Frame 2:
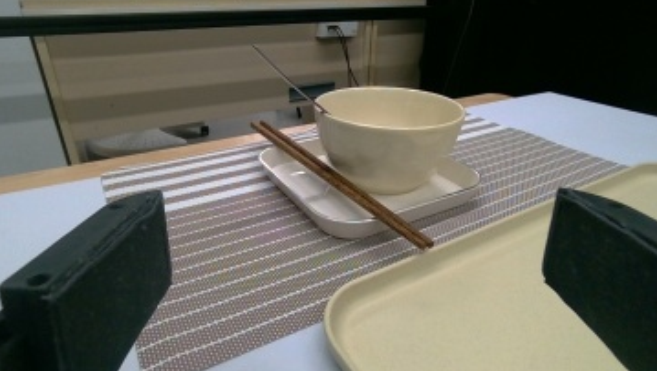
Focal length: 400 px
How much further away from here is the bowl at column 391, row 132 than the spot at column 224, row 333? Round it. 3 inches
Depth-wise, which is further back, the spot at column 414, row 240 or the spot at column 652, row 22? the spot at column 652, row 22
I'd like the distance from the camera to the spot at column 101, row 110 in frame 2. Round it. 49 inches
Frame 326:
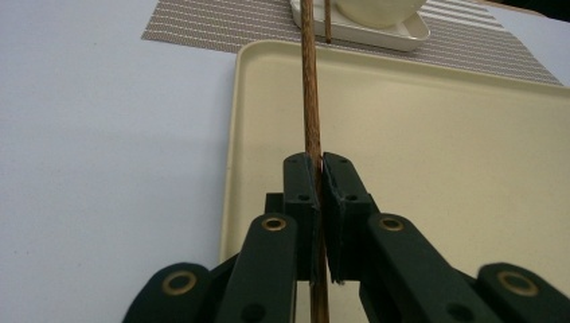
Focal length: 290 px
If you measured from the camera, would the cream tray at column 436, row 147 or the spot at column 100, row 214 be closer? the spot at column 100, row 214
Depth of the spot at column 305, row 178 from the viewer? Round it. 4 inches
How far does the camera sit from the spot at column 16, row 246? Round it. 5 inches
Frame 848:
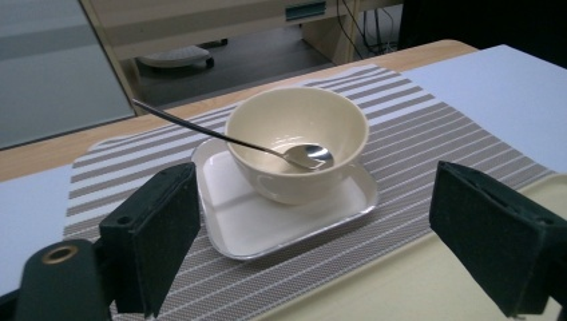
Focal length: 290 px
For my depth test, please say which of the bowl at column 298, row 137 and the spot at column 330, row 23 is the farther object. the spot at column 330, row 23
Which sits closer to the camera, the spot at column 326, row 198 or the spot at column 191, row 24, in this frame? the spot at column 326, row 198
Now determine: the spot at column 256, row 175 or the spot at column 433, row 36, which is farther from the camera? the spot at column 433, row 36
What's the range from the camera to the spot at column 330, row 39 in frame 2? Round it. 61 inches
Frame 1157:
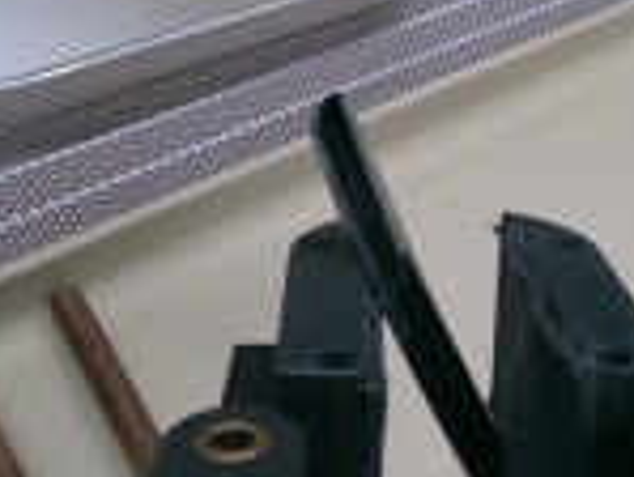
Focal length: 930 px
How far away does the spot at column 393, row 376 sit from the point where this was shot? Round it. 7 inches
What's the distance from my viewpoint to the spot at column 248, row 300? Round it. 7 inches
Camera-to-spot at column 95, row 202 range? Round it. 8 inches
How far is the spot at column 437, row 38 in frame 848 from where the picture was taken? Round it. 52 inches
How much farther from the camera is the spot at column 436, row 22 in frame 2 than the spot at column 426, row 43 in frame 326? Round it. 46 inches
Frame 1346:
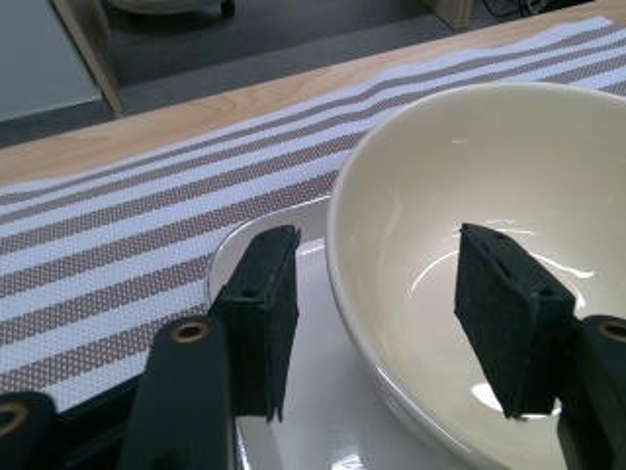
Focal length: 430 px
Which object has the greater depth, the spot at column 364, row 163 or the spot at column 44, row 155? the spot at column 44, row 155
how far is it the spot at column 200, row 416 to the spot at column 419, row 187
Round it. 4 inches
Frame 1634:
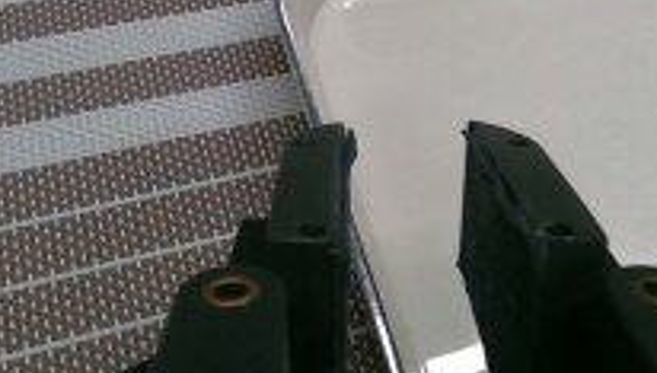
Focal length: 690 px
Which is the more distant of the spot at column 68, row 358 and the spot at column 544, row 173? the spot at column 68, row 358
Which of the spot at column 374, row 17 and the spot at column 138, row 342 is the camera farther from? the spot at column 374, row 17
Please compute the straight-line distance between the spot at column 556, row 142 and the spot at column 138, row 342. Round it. 4 inches
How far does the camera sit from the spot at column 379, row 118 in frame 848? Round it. 14 inches
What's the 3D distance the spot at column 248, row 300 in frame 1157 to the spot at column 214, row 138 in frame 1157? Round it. 2 inches
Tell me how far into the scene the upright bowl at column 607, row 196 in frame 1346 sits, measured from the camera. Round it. 5 inches
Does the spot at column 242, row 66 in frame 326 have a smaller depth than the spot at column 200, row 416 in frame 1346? no
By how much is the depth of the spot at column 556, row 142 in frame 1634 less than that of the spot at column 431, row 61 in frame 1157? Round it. 3 inches
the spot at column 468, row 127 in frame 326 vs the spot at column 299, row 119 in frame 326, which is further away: the spot at column 468, row 127 in frame 326
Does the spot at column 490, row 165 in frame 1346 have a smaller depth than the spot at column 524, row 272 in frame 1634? no
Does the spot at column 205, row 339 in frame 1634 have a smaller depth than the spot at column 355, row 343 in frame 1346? yes
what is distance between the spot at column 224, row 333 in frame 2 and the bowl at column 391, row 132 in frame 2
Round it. 6 inches
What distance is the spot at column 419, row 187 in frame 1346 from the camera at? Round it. 6 inches
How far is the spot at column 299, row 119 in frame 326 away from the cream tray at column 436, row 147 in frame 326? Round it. 4 inches
